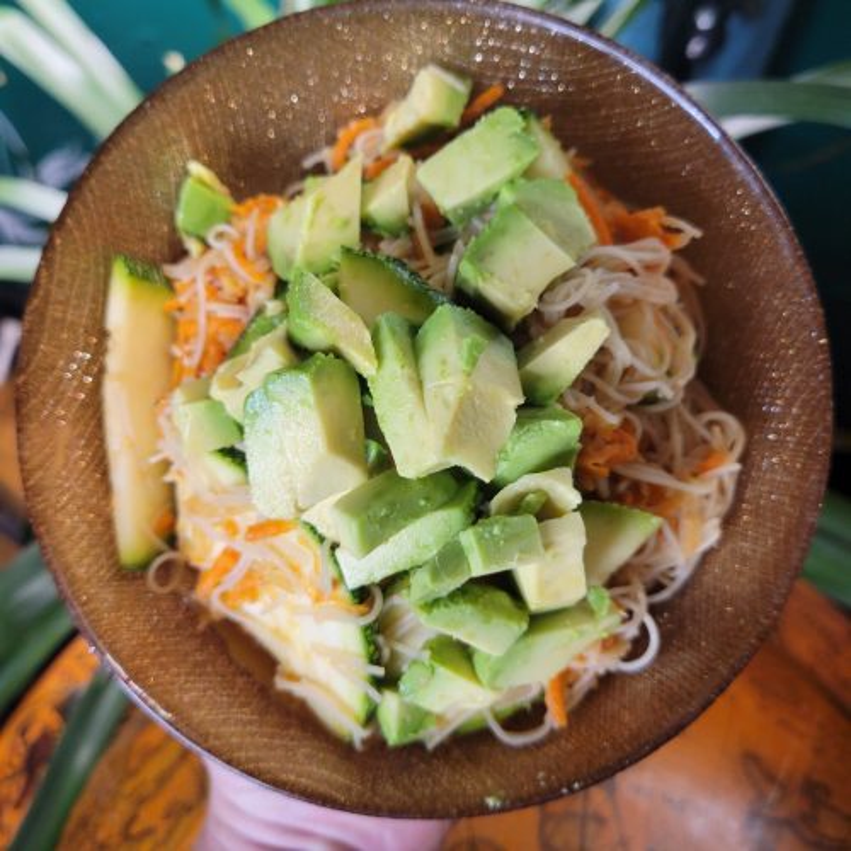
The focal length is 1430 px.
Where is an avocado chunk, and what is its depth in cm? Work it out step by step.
Position in the image: (467, 388)
Opposite edges: (455, 305), (484, 480)
Apparent size = sqrt((484 - 455)^2 + (480 - 305)^2) = 177 px
Real size: about 4.0 cm
Depth = focal length * real size / apparent size = 1430 * 4.0 / 177 = 32.3 cm
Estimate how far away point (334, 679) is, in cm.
36.6
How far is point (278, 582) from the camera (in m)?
0.365
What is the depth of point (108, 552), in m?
0.369
